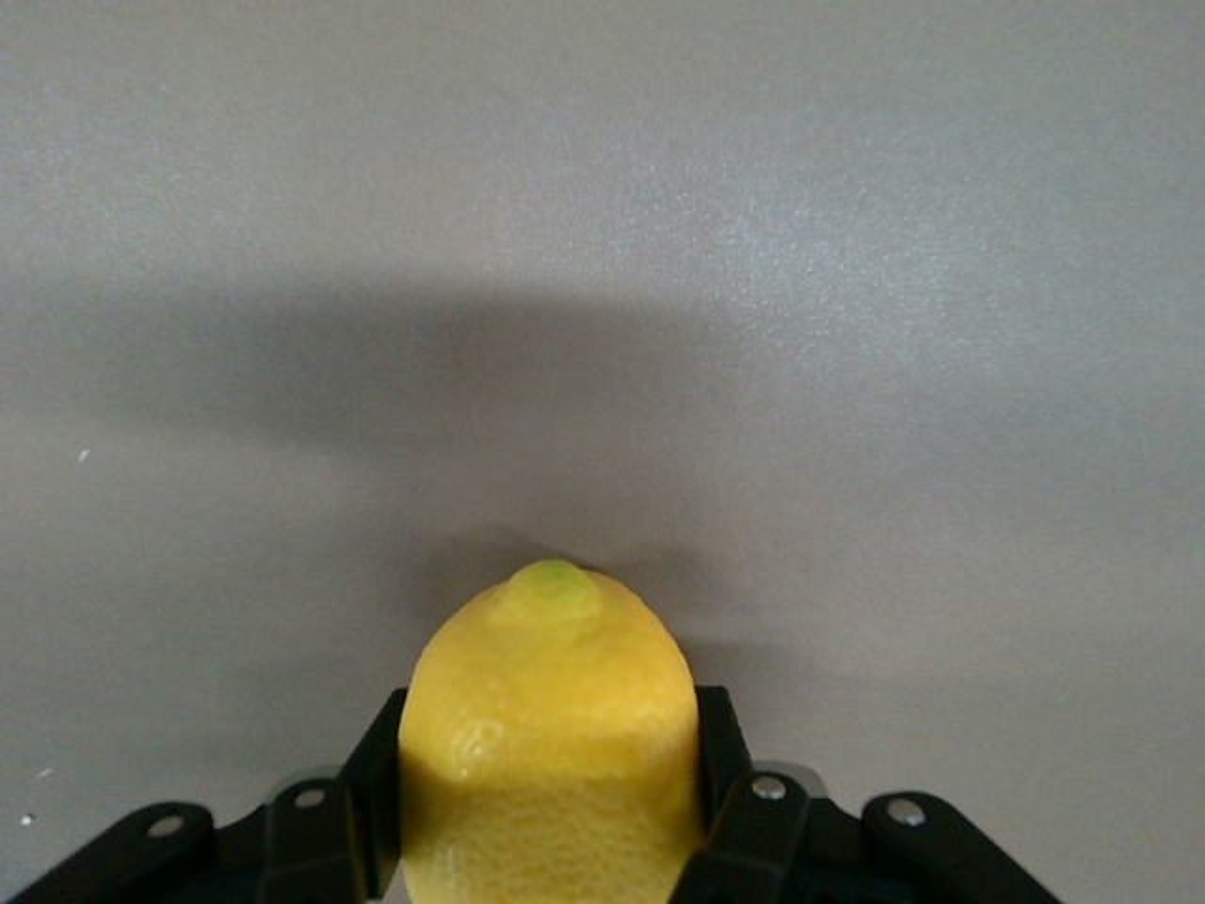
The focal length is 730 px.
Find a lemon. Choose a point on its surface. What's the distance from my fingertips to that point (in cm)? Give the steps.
Where the fingertips would meet: pixel (559, 720), depth ≈ 16.4 cm
Lemon: pixel (550, 729), depth ≈ 11.4 cm
Forward = object depth - fingertip depth = 11.4 - 16.4 = -5.0 cm
Right of the fingertips ≈ 0.2 cm
Down from the fingertips ≈ -1.7 cm
Total distance = sqrt(forward^2 + right^2 + down^2) = sqrt((-5.0)^2 + 0.2^2 + (-1.7)^2) = 5.3 cm
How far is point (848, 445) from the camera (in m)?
0.158
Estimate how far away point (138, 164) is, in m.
0.152
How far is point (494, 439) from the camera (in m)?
0.161
